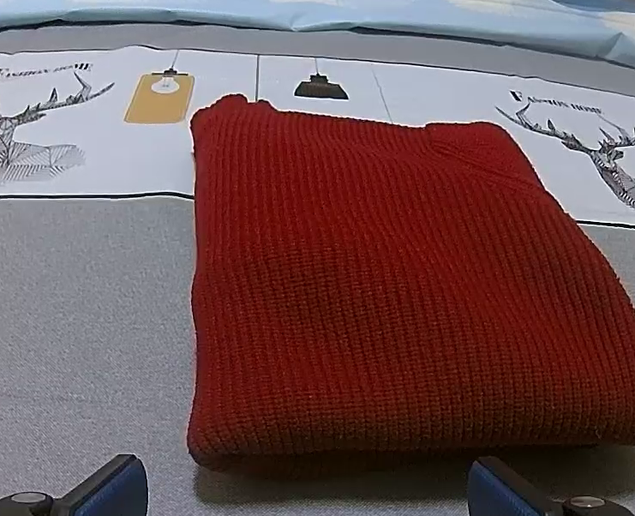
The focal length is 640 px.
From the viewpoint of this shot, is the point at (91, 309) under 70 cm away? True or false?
True.

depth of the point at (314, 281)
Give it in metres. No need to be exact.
The camera sees the point at (314, 281) at a depth of 0.32 m.

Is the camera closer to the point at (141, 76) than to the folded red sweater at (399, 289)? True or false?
False.

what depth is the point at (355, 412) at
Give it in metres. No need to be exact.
The camera is separated from the point at (355, 412) by 0.28 m.

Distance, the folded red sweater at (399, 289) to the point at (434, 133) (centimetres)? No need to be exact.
distance from the folded red sweater at (399, 289) to the point at (434, 133) is roughly 19 cm

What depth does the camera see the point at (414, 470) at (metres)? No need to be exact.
From where the picture was taken, the point at (414, 470) is about 0.33 m away.

